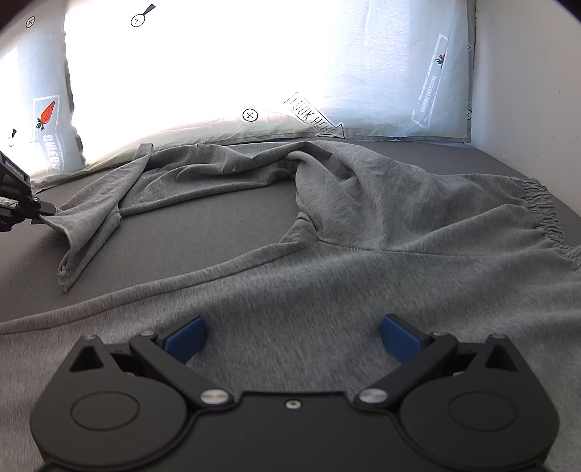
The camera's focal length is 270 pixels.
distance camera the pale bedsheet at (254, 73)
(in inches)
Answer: The range from the camera to the pale bedsheet at (254, 73) is 16.7 in.
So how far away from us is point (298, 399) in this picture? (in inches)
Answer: The camera is separated from point (298, 399) by 2.2 in.
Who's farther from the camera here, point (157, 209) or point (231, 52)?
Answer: For point (157, 209) versus point (231, 52), the deeper object is point (231, 52).
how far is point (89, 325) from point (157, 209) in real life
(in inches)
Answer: Measured in 3D, the distance from point (157, 209) to point (89, 325) is 6.7 in.
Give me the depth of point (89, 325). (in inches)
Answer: Point (89, 325) sits 5.7 in from the camera.
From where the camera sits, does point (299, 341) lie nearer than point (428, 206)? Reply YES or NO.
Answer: YES
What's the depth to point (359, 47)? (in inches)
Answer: Point (359, 47) has a depth from the camera of 16.0 in.
